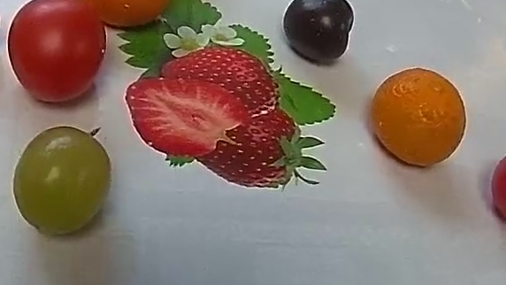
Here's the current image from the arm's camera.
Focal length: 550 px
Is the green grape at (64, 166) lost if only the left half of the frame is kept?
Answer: no
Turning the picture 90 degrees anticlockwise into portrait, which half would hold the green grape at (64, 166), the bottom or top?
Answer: bottom
